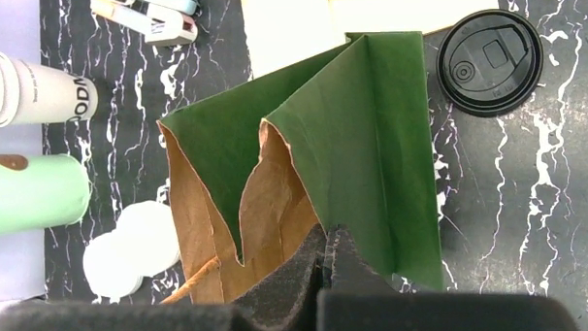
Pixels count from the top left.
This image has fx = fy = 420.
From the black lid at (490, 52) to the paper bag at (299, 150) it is 279 mm.
